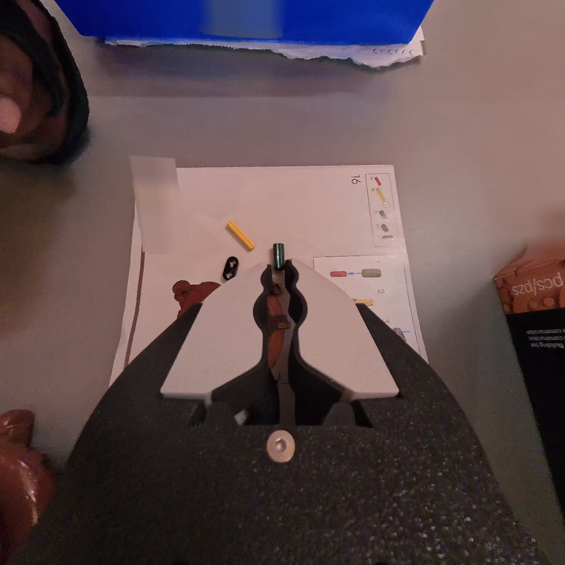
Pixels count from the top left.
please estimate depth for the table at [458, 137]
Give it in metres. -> 0.177 metres
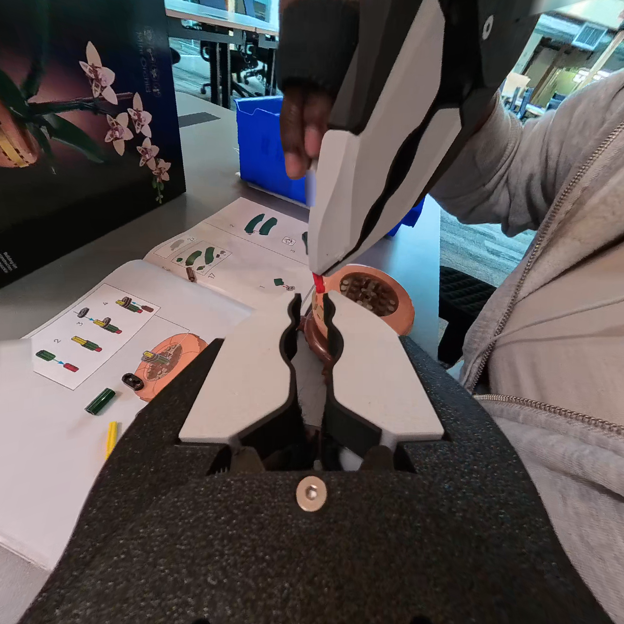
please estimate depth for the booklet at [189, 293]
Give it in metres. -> 0.250 metres
